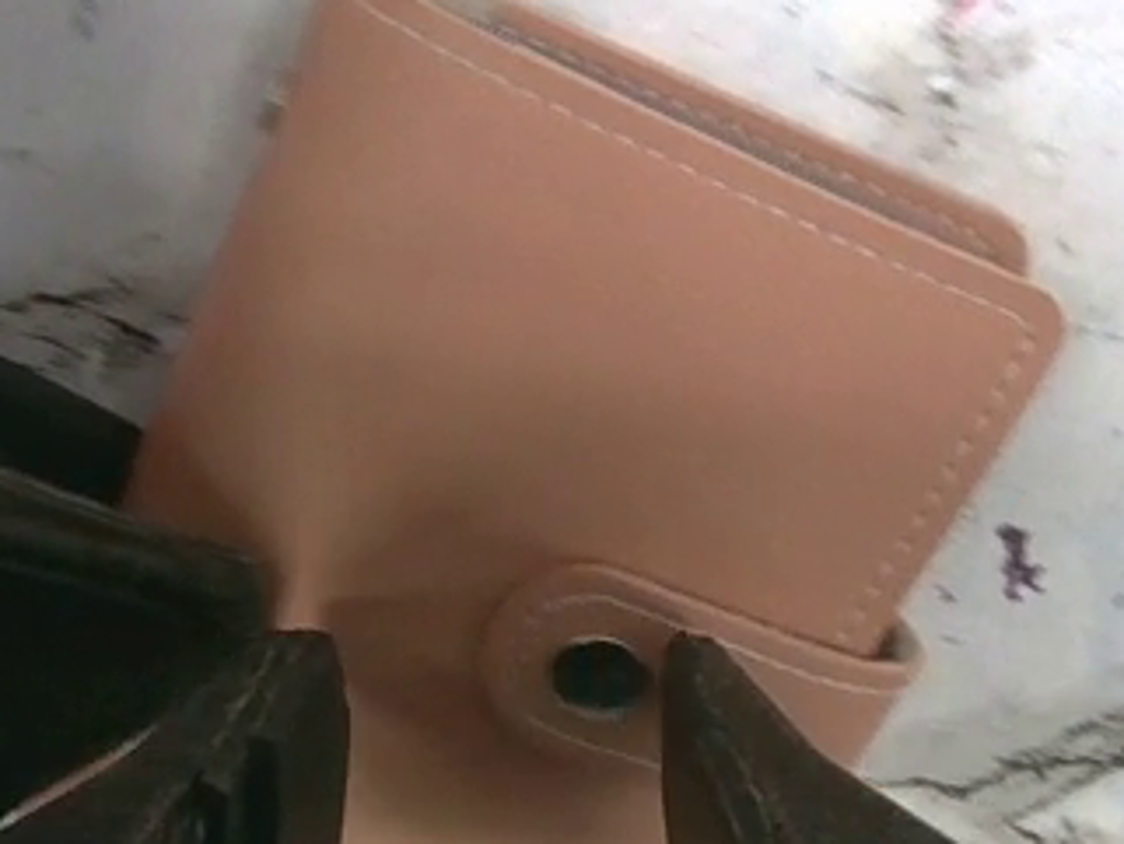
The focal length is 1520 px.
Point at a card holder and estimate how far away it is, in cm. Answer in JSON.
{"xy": [611, 365], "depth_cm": 14.1}
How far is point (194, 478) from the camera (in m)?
0.151
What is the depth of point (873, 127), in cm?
15.0
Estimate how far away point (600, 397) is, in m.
0.142
